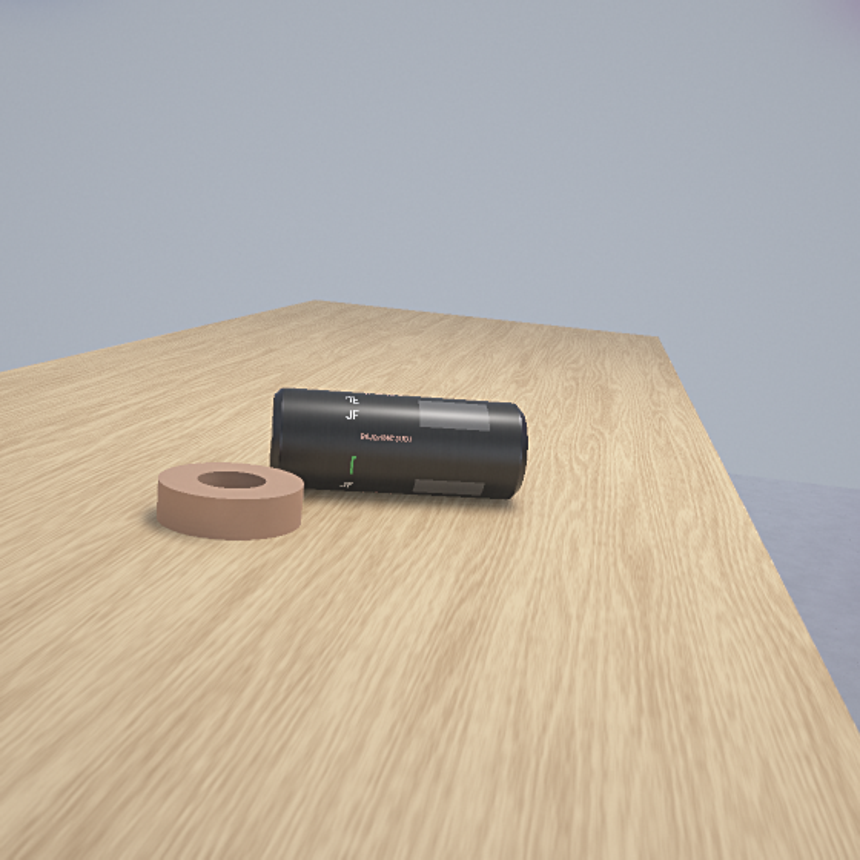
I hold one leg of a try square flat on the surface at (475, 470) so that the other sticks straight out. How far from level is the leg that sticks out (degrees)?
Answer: 13
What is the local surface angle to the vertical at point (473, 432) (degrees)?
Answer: 32
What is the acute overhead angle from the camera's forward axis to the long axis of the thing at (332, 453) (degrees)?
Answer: 81
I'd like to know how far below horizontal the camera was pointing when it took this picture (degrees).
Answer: 11
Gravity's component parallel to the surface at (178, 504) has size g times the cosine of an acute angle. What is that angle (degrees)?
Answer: 0
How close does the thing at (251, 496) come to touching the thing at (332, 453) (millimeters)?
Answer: 11
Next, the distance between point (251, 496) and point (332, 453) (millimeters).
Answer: 78
